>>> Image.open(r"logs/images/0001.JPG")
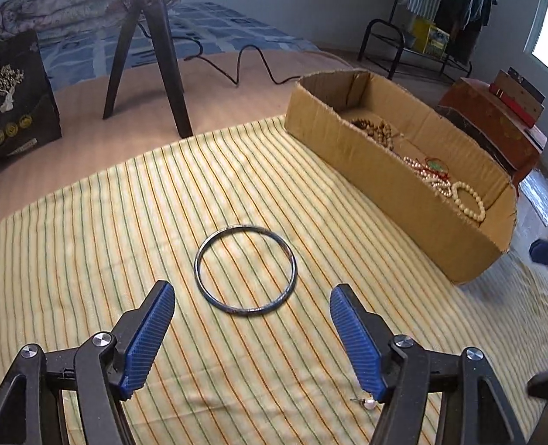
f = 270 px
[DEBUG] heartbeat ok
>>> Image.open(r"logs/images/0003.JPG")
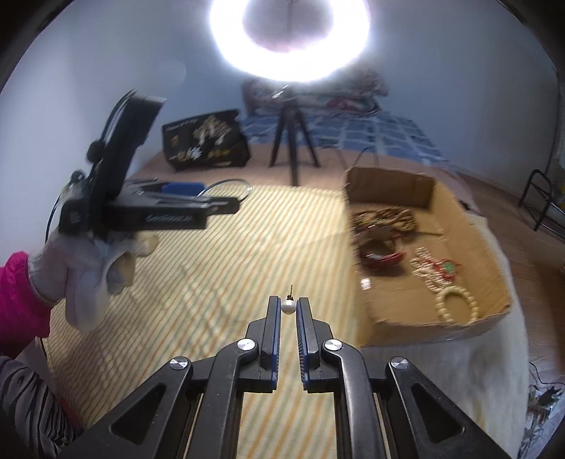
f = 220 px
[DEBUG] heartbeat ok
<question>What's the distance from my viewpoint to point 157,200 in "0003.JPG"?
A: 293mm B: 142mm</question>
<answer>B</answer>
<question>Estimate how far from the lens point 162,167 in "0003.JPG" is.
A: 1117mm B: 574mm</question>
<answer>B</answer>
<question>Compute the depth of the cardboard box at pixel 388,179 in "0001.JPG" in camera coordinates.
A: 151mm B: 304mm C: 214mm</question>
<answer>C</answer>
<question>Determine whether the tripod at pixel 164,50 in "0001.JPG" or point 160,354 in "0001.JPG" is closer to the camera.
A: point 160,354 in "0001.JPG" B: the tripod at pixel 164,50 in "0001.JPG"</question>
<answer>A</answer>
